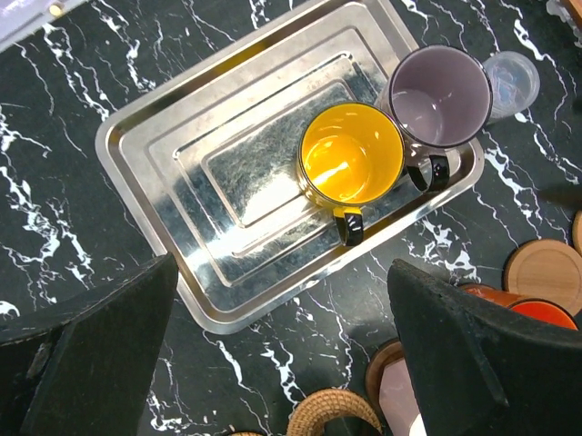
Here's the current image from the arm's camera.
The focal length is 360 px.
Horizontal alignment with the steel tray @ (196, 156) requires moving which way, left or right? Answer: Left
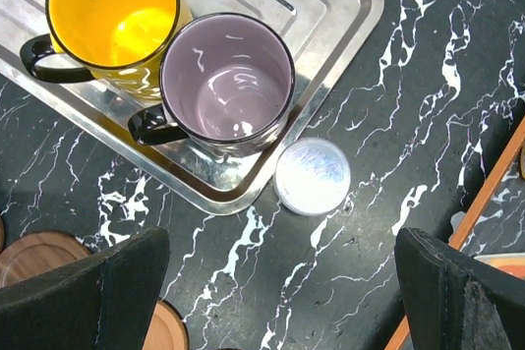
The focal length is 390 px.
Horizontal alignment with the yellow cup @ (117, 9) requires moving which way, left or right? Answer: Left
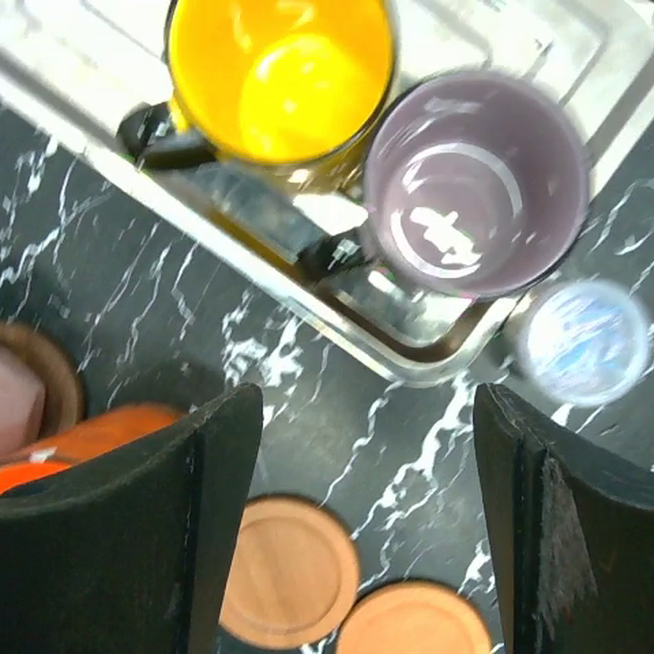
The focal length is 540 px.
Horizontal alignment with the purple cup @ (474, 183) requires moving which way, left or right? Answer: Right
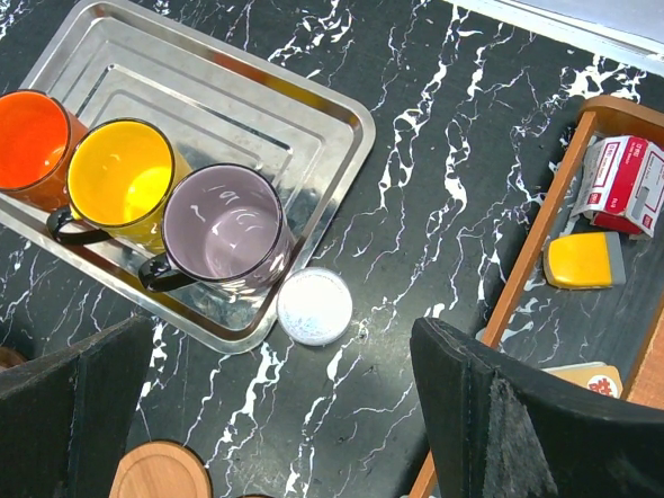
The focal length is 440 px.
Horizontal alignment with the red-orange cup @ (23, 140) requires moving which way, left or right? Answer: Left
